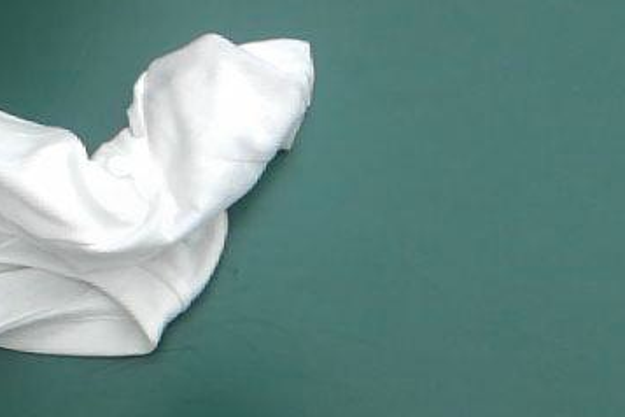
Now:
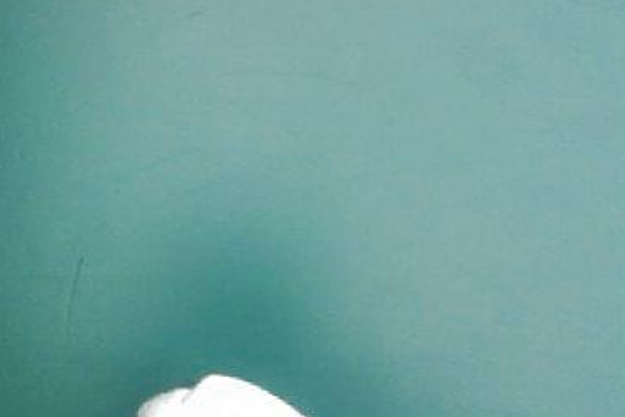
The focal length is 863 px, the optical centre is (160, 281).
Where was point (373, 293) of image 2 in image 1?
[298, 169]
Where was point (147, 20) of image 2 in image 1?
[191, 26]
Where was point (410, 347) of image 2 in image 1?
[316, 198]
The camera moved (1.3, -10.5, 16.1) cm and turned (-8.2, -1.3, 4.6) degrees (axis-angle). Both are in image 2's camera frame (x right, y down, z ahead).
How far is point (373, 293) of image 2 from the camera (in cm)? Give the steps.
Match in image 1: (298, 169)
Lens distortion: small
With the camera's turn undone = (298, 169) rotated by (8.2, 1.3, -4.6) degrees = (308, 28)
Disparity in y = 28 - 293 = -265 px
Pixels from centre = 28 - 281 = -253 px
Depth = (focal length × move down - pixels from centre × move ahead) / disparity = (863 × (-10.5) - (-253) × 16.1) / (-265) = (-9061.5 - (-4073.3)) / (-265) = -4988.2 / (-265) = 18.8 cm
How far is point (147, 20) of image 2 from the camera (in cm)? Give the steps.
Match in image 1: (191, 26)
Lens distortion: small
With the camera's turn undone = (191, 26) rotated by (8.2, 1.3, -4.6) degrees = (186, -118)
Disparity in y = -118 - 20 = -138 px
Pixels from centre = -118 - 281 = -399 px
Depth = (focal length × move down - pixels from centre × move ahead) / disparity = (863 × (-10.5) - (-399) × 16.1) / (-138) = (-9061.5 - (-6423.9)) / (-138) = -2637.6 / (-138) = 19.1 cm
